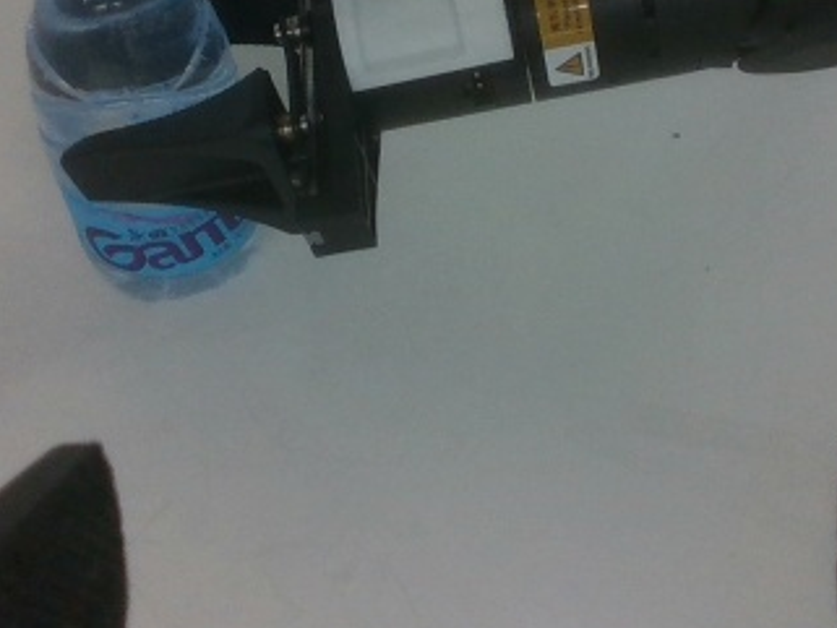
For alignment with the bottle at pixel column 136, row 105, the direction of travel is left.
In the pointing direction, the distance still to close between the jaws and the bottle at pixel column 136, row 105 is 22.7 centimetres.
